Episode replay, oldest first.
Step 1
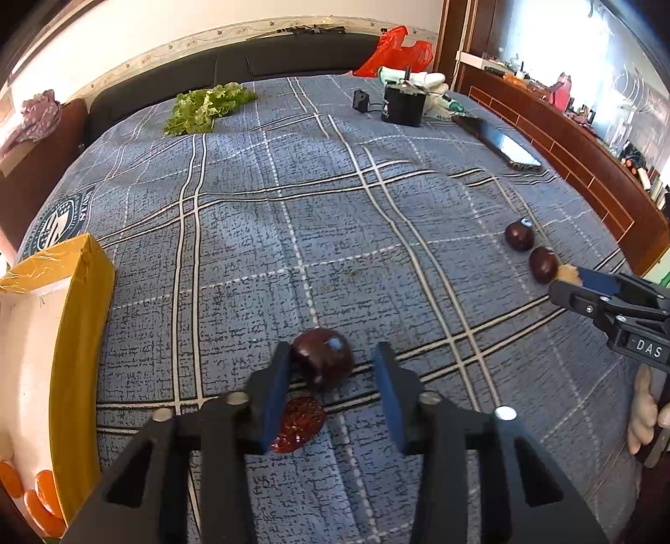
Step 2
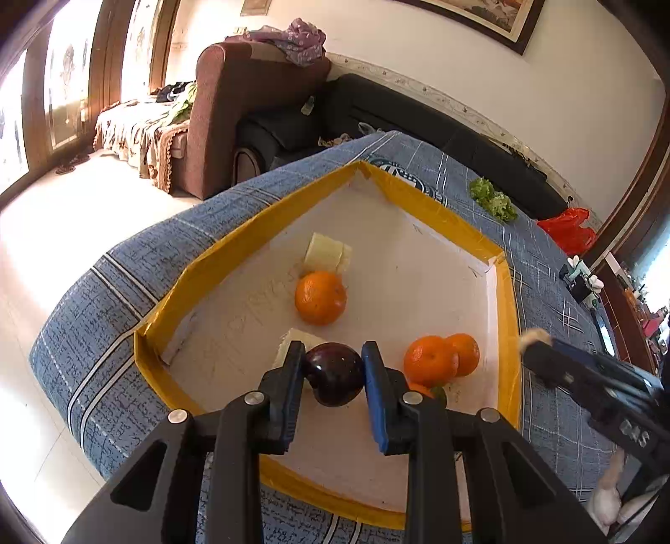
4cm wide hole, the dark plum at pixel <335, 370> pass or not yes
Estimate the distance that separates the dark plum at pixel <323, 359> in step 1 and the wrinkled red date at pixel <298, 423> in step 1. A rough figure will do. It comes to 3cm.
